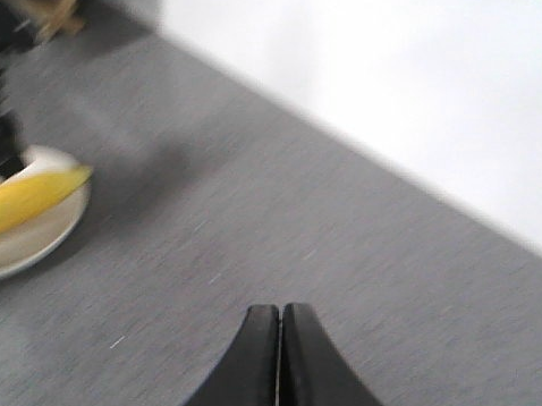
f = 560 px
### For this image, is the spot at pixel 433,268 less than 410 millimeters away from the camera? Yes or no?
No.

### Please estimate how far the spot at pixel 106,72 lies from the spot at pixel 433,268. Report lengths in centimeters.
Looks like 55.9 centimeters.

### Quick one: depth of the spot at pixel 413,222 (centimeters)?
Close to 63.8 centimeters.

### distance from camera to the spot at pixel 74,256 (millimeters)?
Somewhere near 596 millimeters.

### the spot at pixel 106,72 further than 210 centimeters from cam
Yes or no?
No.

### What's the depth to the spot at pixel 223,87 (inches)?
About 32.6 inches from the camera.

